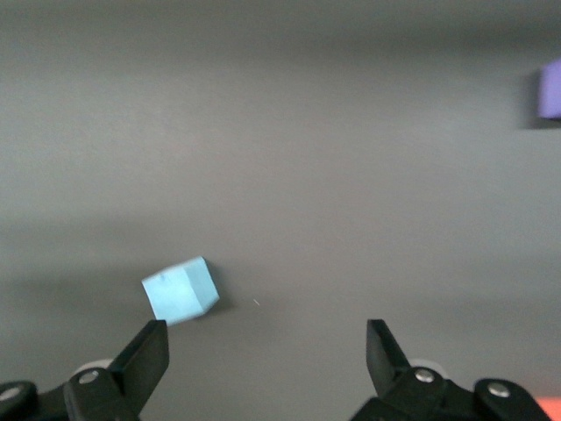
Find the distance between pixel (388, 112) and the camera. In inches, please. 16.5
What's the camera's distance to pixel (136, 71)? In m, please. 0.446
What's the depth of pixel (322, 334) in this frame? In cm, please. 45.4
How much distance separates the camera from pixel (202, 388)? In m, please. 0.479
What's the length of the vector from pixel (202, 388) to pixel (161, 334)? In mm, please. 393
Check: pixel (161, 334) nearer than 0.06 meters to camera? No.
